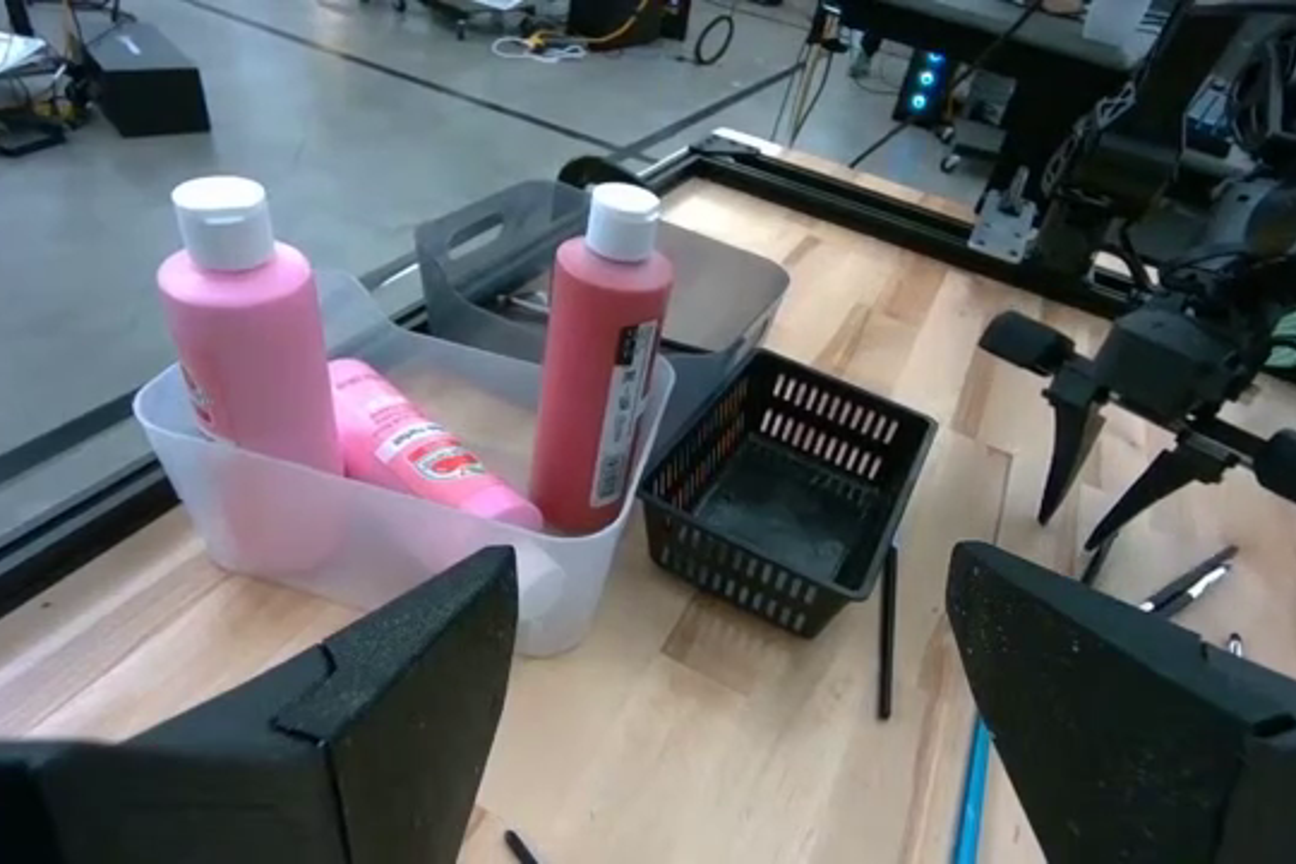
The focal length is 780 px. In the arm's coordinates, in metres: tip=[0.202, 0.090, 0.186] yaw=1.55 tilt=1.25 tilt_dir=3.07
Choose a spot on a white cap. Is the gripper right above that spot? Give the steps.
White cap: pixel (222, 202)
Going straight down, the gripper lands: below the image
Gap right in the image: about -0.150 m
Gap up in the image: about 0.168 m
Image right, in the arm's axes = (cos(yaw), sin(yaw)) = (cos(1.55), sin(1.55)) = (0.021, 1.000)
Image up, in the arm's axes = (-sin(yaw), cos(yaw)) = (-1.000, 0.021)
Move = gap right * image right + gap up * image up = -0.150 * (0.021, 1.000) + 0.168 * (-1.000, 0.021) = (-0.171, -0.146) m
Target = tip + move = (0.202, 0.090) + (-0.171, -0.146) = (0.031, -0.056) m
Distance to move = sqrt((-0.171)^2 + (-0.146)^2) = 0.225 m
Lined up (within 0.02 m)? 0.225 >= 0.02, so no
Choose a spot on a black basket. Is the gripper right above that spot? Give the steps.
Black basket: pixel (778, 488)
Going straight down, the gripper lands: below the image
Gap right in the image: about 0.085 m
Gap up in the image: about 0.256 m
Image right, in the arm's axes = (cos(yaw), sin(yaw)) = (cos(1.55), sin(1.55)) = (0.021, 1.000)
Image up, in the arm's axes = (-sin(yaw), cos(yaw)) = (-1.000, 0.021)
Move = gap right * image right + gap up * image up = 0.085 * (0.021, 1.000) + 0.256 * (-1.000, 0.021) = (-0.254, 0.090) m
Target = tip + move = (0.202, 0.090) + (-0.254, 0.090) = (-0.052, 0.180) m
Distance to move = sqrt((-0.254)^2 + 0.090^2) = 0.269 m
Lined up (within 0.02 m)? 0.269 >= 0.02, so no
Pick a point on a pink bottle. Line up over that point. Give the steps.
Pink bottle: pixel (613, 277)
Going straight down, the gripper lands: below the image
Gap right in the image: about -0.022 m
Gap up in the image: about 0.207 m
Image right, in the arm's axes = (cos(yaw), sin(yaw)) = (cos(1.55), sin(1.55)) = (0.021, 1.000)
Image up, in the arm's axes = (-sin(yaw), cos(yaw)) = (-1.000, 0.021)
Move = gap right * image right + gap up * image up = -0.022 * (0.021, 1.000) + 0.207 * (-1.000, 0.021) = (-0.207, -0.018) m
Target = tip + move = (0.202, 0.090) + (-0.207, -0.018) = (-0.005, 0.072) m
Distance to move = sqrt((-0.207)^2 + (-0.018)^2) = 0.208 m
Lined up before the move (within 0.02 m)? 0.208 >= 0.02, so no
